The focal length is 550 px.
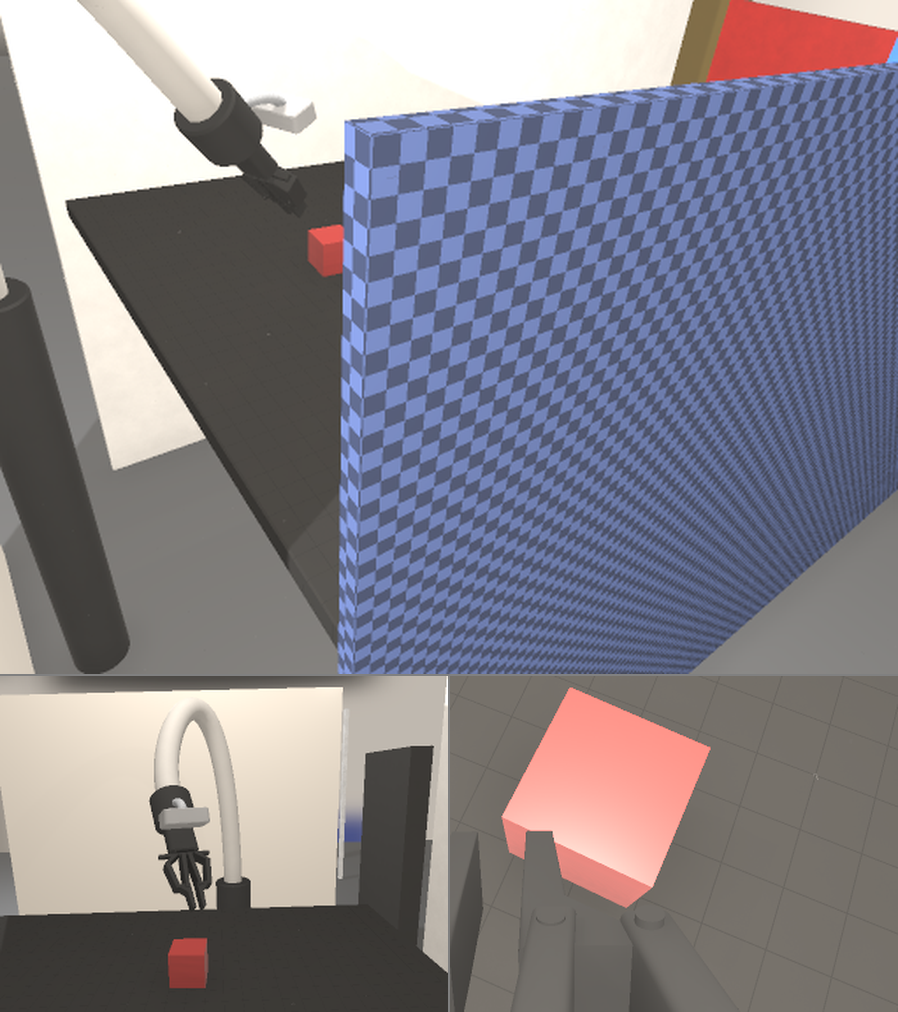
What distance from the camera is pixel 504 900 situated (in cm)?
20.2

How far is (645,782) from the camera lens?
0.570ft

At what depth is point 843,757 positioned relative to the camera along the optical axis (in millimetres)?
250

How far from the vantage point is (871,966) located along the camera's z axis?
0.230 meters

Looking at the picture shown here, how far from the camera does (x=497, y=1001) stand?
19.4 centimetres

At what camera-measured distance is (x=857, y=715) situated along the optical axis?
0.256 metres
